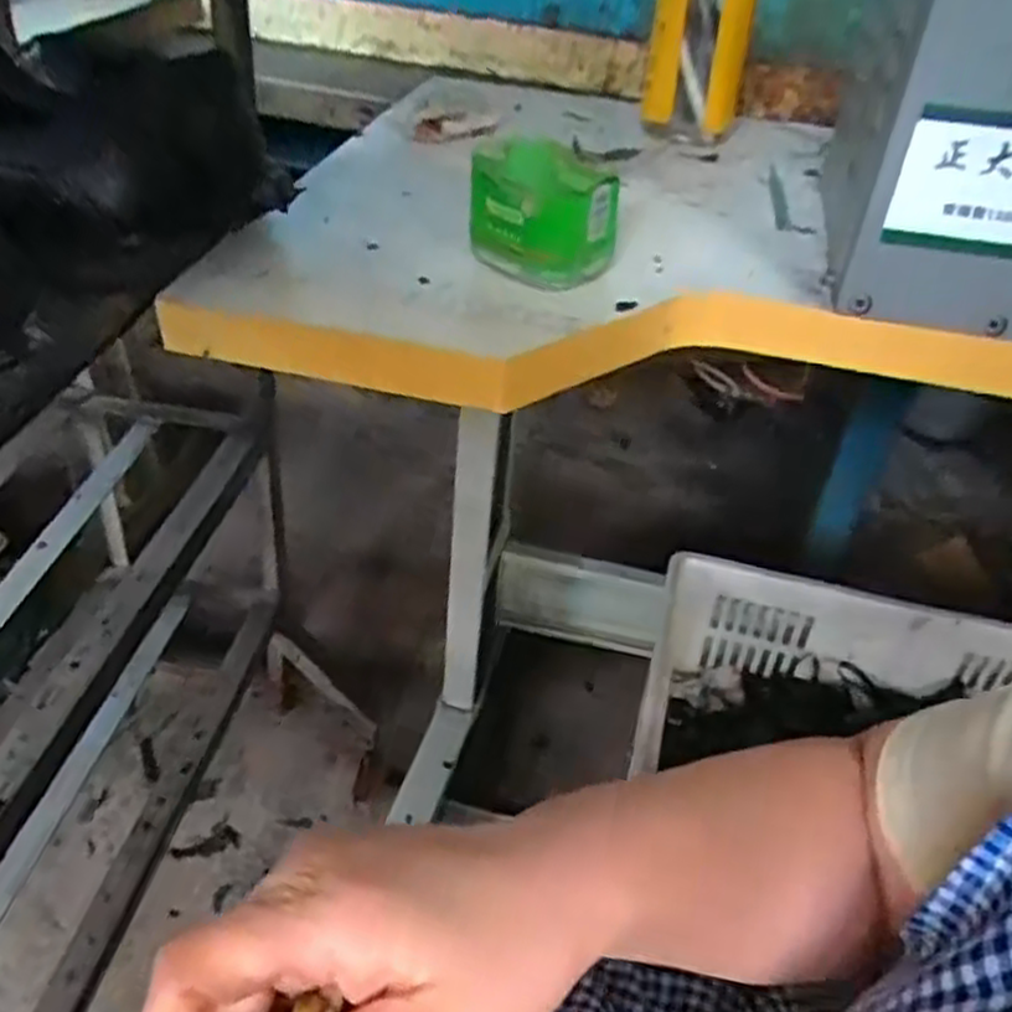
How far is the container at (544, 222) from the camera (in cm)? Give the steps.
Edges: (544, 139), (544, 287)
Real size: about 9.4 cm
Size in the image = 287 - 139 = 148 px
Focal length: about 880 px
Distance from the camera = focal length * real size / size in the image = 880 * 9.4 / 148 = 55.9 cm
